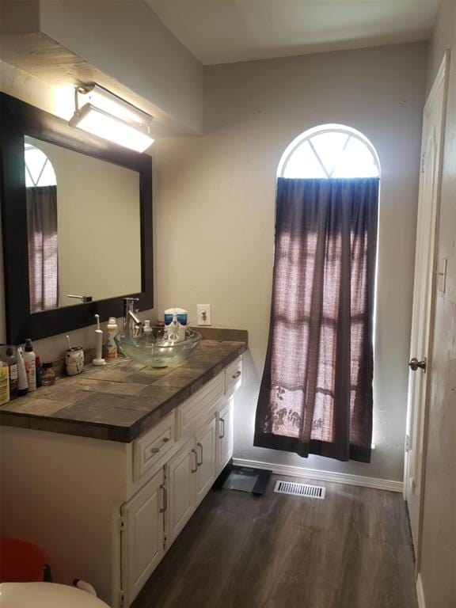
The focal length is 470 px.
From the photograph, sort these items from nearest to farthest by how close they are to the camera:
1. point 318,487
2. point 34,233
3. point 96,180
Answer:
point 34,233, point 96,180, point 318,487

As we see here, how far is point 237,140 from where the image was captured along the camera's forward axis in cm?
280

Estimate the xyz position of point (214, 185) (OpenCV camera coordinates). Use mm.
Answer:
(-85, -723, 2871)

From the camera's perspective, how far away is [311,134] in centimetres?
275

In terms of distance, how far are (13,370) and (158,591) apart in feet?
3.56

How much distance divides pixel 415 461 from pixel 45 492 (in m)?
1.64

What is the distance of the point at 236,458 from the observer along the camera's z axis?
298 centimetres

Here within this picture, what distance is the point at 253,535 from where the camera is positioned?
2305mm

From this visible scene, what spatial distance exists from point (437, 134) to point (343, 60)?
0.94m

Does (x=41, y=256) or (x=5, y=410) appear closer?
(x=5, y=410)

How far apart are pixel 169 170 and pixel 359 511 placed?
226 cm

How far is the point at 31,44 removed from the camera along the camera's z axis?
1607 millimetres

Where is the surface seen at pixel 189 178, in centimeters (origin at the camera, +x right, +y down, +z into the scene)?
(-24, -78, 291)

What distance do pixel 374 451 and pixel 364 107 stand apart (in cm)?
195

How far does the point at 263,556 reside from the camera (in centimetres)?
216

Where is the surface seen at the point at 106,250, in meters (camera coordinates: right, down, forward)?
(-0.64, -0.28, 2.46)

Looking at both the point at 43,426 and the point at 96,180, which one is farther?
the point at 96,180

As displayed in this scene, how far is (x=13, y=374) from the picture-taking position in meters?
1.78

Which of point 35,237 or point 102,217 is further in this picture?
point 102,217

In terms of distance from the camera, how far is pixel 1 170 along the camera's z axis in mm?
1745

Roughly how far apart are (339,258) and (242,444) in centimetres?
130

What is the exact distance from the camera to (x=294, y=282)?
2719mm

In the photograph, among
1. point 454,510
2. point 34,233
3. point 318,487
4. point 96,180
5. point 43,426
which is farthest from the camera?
point 318,487
